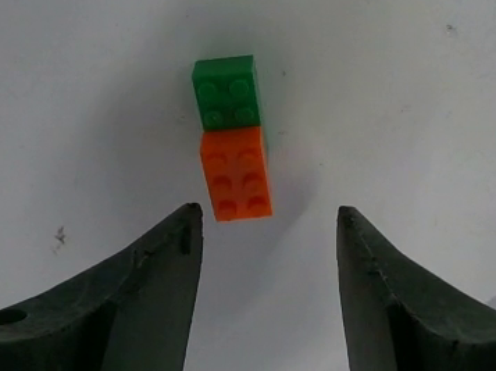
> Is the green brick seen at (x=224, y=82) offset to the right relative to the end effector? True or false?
False
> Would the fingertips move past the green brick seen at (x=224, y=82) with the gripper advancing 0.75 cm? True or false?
False
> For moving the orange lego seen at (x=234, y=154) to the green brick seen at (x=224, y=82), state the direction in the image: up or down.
Up
